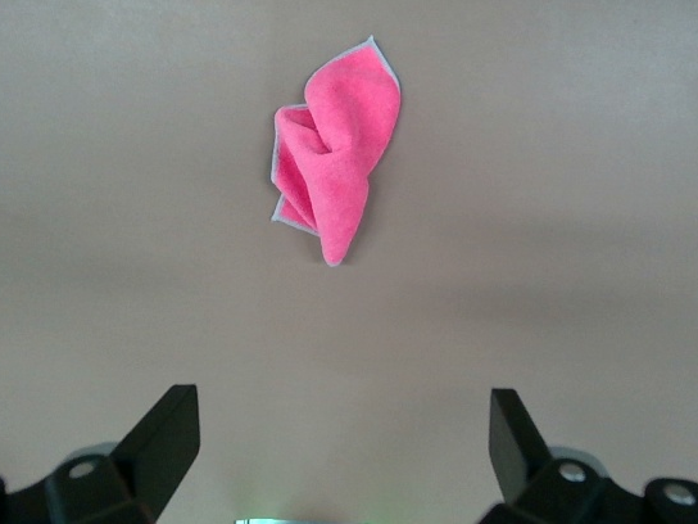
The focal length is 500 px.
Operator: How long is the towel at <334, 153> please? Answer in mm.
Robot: 214 millimeters
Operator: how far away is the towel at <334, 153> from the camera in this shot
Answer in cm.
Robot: 48.5 centimeters
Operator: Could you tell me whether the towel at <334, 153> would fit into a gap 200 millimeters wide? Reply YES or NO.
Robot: YES
